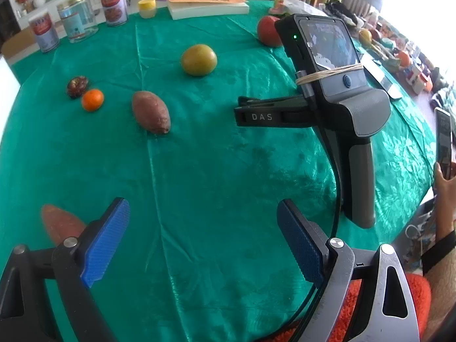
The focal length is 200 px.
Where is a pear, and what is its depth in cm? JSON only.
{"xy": [199, 60], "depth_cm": 27.4}
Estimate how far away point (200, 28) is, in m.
0.399
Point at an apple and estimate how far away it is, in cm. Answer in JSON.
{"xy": [268, 31], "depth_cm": 32.9}
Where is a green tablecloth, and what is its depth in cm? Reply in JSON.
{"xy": [205, 164], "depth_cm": 22.1}
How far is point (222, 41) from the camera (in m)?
0.366
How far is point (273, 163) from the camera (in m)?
0.220
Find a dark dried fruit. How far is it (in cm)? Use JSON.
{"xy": [77, 86], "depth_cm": 27.7}
